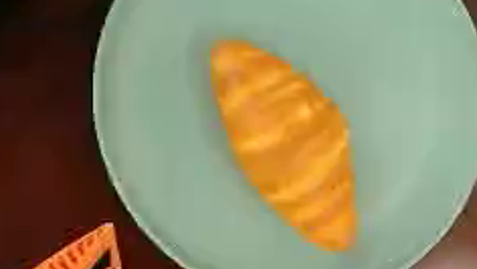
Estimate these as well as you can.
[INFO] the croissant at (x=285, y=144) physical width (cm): 6.6
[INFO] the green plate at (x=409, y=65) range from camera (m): 0.332
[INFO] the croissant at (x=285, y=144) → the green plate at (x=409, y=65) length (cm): 11.5
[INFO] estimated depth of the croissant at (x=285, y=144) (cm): 26.9
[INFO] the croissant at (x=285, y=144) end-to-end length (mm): 119
